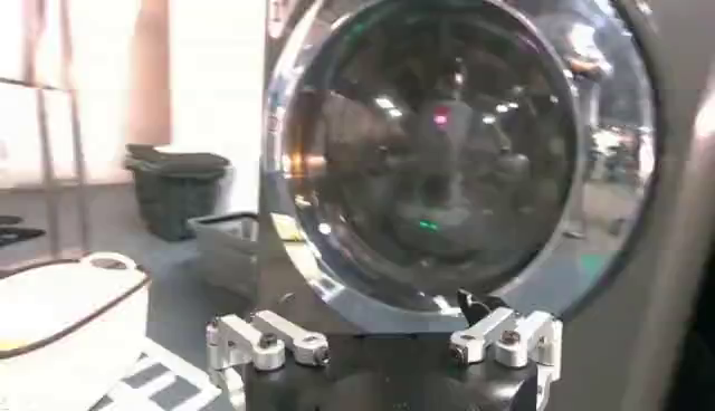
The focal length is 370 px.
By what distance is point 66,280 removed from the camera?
86.8cm

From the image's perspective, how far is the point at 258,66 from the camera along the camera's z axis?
1903mm
